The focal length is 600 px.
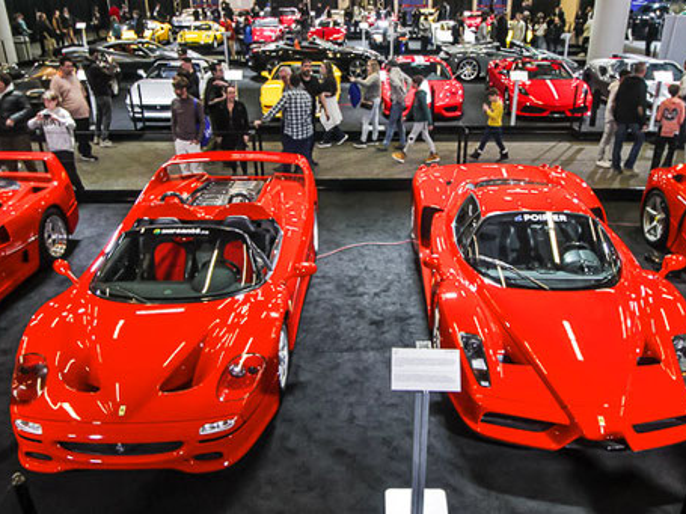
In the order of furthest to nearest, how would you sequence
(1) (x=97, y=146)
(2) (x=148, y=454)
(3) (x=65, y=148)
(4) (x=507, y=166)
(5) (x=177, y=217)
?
(1) (x=97, y=146)
(3) (x=65, y=148)
(4) (x=507, y=166)
(5) (x=177, y=217)
(2) (x=148, y=454)

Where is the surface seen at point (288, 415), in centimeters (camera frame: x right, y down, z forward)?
(-38, 110, 419)

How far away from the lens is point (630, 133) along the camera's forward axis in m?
8.88

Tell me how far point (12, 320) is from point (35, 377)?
2.22 metres

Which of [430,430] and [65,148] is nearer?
[430,430]

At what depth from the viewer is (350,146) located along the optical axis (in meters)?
10.4

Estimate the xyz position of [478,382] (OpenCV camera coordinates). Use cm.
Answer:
(82, 75, 357)

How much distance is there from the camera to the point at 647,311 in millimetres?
3973

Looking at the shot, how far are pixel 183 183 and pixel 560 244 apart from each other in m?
3.64

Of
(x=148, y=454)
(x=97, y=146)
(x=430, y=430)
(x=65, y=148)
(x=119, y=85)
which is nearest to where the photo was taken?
(x=148, y=454)

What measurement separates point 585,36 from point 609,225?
63.3ft

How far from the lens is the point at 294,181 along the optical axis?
245 inches

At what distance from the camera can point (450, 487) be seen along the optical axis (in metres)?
3.54

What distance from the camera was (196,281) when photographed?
4291 mm

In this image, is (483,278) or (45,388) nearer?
(45,388)

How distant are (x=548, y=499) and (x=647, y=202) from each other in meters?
4.62

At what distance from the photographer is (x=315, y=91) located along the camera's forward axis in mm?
9605

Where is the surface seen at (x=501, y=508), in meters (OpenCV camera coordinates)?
(0.90, 1.44, 3.38)

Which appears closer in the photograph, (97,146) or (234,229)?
(234,229)

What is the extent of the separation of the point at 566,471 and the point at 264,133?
885cm

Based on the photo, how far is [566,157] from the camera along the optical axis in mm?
9804

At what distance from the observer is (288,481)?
3.62 m

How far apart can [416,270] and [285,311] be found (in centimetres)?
240
